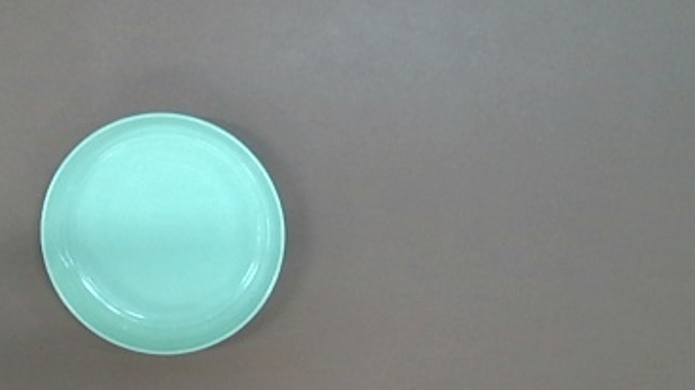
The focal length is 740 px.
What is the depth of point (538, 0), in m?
0.578
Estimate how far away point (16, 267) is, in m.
0.627
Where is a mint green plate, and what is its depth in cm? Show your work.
Pixel: (161, 214)
Opposite edges: (42, 233), (285, 233)
Span in the image = 285 - 42 = 243 px
Real span ~ 19.7 cm
Depth = focal length * real span / span in the image = 740 * 19.7 / 243 = 60.0 cm
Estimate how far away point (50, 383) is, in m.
0.644
